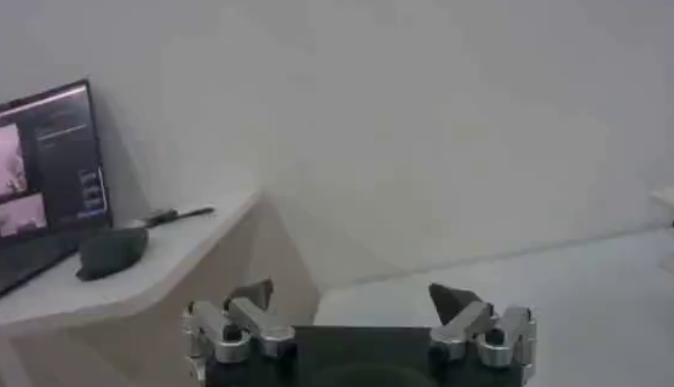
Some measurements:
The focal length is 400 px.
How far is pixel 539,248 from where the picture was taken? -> Estimated at 63.4 cm.
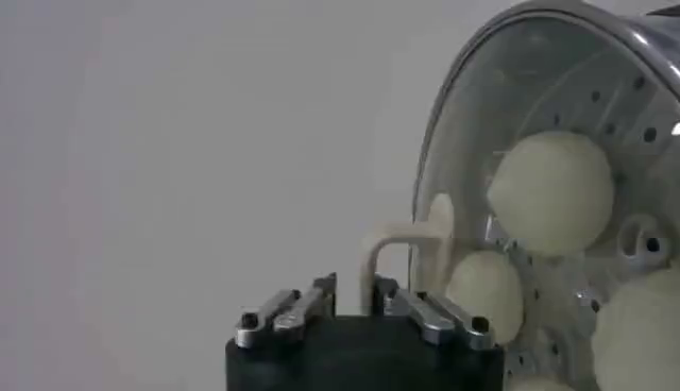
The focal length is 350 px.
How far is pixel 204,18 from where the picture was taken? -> Estimated at 47.0 cm.
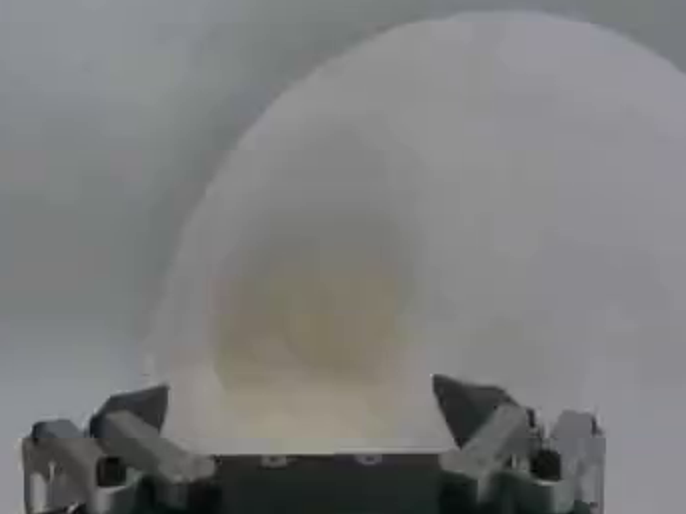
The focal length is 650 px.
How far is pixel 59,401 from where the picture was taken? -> Estimated at 25.9 cm.
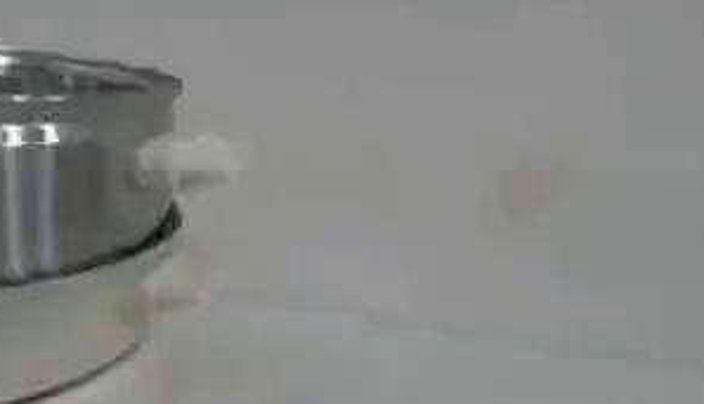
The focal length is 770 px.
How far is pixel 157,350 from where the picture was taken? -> Estimated at 42.3 cm.
